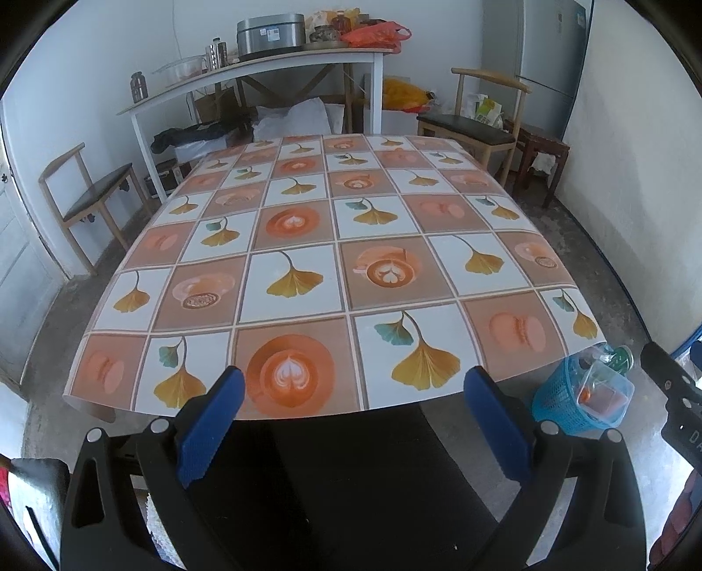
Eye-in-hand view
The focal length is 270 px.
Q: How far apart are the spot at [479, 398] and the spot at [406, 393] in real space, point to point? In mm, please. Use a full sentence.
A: Taking depth into account, the spot at [479, 398] and the spot at [406, 393] are 90 millimeters apart.
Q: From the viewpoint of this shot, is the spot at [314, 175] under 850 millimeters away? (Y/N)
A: Y
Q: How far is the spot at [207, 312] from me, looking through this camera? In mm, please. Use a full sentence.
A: The distance from the camera to the spot at [207, 312] is 223 millimeters.
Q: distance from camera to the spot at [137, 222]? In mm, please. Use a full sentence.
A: The estimated depth of the spot at [137, 222] from the camera is 1338 millimeters.
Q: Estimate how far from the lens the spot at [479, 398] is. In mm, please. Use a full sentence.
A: From the look of it, the spot at [479, 398] is 93 millimeters from the camera.
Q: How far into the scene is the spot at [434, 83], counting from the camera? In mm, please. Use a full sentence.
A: The spot at [434, 83] lies at roughly 1575 millimeters from the camera.
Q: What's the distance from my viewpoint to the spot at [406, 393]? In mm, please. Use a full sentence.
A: In camera coordinates, the spot at [406, 393] has a depth of 177 millimeters.
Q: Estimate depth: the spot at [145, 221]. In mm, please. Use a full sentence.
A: From the viewpoint of this photo, the spot at [145, 221] is 1326 millimeters away.
